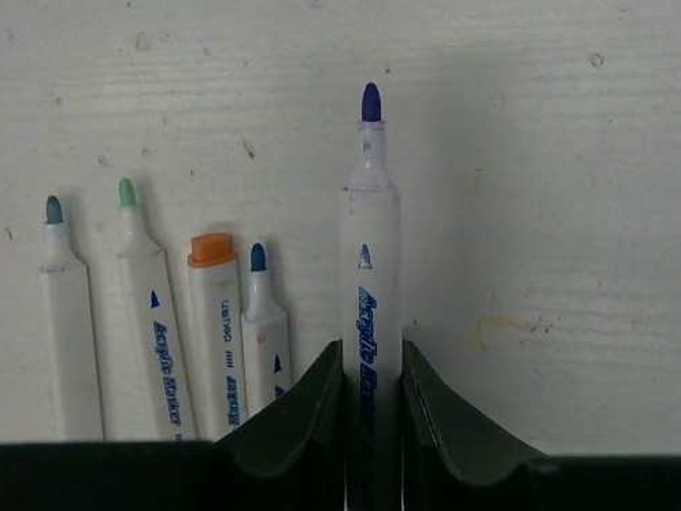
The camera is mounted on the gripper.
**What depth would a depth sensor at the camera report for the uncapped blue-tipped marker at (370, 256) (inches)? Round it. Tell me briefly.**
4 inches.

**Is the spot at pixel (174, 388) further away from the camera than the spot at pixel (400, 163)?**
Yes

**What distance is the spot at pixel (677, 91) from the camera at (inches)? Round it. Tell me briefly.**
5 inches or so.

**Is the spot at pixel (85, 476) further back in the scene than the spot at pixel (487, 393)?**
No

